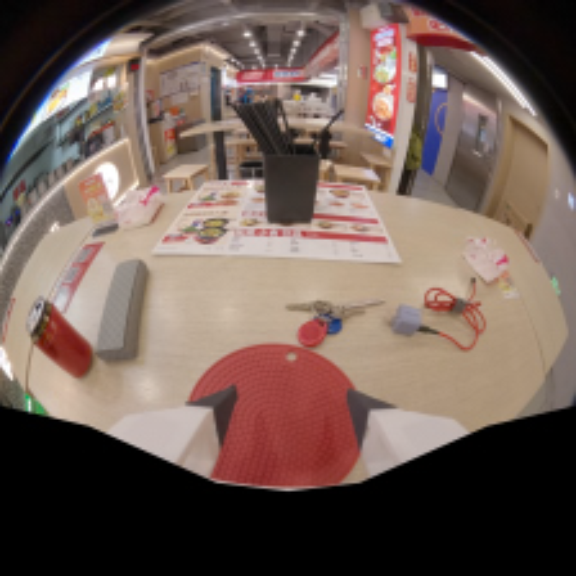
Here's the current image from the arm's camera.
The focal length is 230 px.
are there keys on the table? yes, a bunch with tags
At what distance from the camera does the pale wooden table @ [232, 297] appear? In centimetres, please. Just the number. 28.4
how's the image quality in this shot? Brightly lit but low-res and a bit soft, with strong fisheye distortion and black borders.
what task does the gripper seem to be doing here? unclear, maybe tabletop pick-and-place; nothing clearly grasped yet
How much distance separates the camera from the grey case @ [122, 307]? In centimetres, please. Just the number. 23.4
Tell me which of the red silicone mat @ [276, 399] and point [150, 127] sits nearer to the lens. red silicone mat @ [276, 399]
